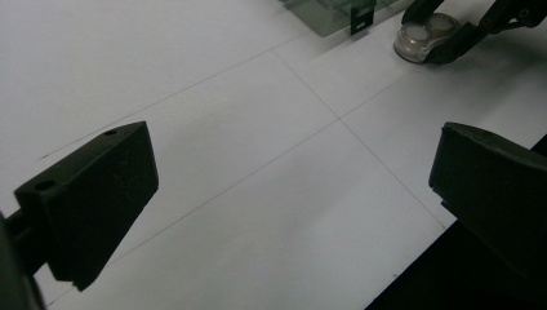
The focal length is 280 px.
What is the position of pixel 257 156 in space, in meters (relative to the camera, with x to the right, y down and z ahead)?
(-0.012, 0.001, 0.204)

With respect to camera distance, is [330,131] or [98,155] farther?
[330,131]

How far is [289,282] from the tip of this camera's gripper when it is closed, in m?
0.099

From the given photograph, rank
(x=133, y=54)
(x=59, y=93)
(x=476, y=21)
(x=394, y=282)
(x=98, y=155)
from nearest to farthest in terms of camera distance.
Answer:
1. (x=98, y=155)
2. (x=394, y=282)
3. (x=59, y=93)
4. (x=133, y=54)
5. (x=476, y=21)

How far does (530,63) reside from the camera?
270 millimetres

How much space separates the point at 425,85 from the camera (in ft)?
0.813

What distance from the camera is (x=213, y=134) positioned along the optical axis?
0.210 m

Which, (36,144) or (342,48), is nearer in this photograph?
(36,144)

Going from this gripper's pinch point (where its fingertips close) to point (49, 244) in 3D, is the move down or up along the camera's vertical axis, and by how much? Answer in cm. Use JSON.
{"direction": "down", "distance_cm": 2.3}

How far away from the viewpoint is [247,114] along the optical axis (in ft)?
0.725

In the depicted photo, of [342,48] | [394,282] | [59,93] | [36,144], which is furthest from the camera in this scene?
[342,48]

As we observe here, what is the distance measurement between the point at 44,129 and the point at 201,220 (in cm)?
13.7

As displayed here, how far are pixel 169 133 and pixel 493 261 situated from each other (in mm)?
235

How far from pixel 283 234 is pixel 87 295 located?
0.381ft

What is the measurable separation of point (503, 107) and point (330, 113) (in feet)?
0.507

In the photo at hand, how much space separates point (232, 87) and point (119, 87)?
0.091 meters

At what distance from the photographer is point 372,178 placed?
0.660 ft

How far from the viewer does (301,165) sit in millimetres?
203

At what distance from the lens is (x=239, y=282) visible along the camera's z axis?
16.4cm

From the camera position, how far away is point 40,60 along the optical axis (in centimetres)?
23.3

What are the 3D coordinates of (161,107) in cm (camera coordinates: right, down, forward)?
(-8.7, -3.7, 21.9)

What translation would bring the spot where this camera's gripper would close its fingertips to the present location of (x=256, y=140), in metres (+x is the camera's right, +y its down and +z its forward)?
(-0.018, -0.007, 0.103)

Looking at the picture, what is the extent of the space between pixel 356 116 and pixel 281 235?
0.373 feet

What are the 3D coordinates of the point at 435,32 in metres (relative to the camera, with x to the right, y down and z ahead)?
(0.148, -0.112, 0.254)

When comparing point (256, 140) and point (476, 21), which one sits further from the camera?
point (476, 21)

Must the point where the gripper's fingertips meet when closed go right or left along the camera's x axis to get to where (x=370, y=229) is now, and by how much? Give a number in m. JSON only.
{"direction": "right", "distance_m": 0.059}

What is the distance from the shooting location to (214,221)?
18.0 centimetres
